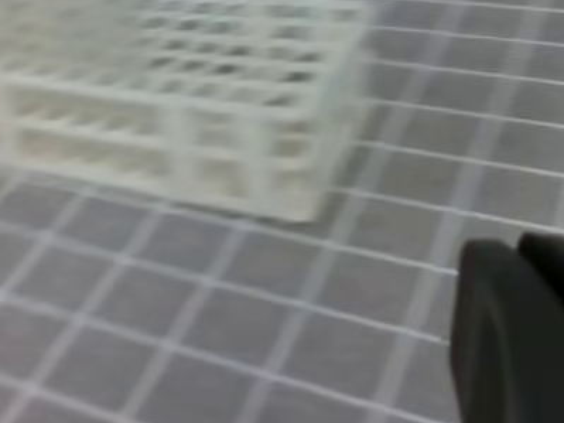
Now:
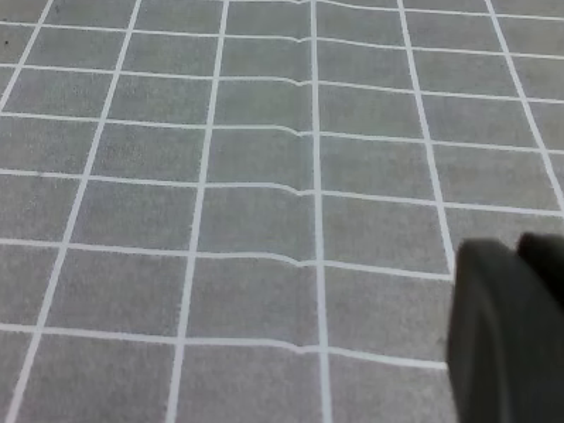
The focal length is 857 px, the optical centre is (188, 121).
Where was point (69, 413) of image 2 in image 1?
out of view
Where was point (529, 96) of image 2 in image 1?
out of view
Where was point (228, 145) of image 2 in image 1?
out of view
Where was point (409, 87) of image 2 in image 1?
out of view
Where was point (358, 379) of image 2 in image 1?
out of view
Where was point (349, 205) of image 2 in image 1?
out of view
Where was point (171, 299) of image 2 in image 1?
out of view
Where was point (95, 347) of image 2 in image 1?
out of view
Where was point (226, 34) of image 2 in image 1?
out of view
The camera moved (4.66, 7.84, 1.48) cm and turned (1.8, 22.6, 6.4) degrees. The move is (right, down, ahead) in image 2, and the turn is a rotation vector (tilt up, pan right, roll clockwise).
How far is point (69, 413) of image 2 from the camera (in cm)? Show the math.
In image 1: out of view, so can't triangulate
Estimated depth ≈ 25.9 cm
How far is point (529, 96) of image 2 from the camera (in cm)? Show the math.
In image 1: out of view, so can't triangulate
Estimated depth ≈ 39.3 cm
